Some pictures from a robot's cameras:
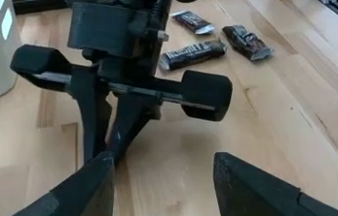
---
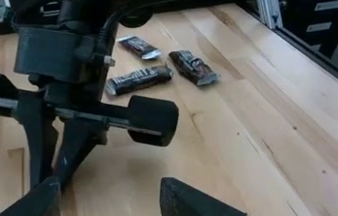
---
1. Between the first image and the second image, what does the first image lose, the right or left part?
right
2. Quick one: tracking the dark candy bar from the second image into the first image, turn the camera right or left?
right
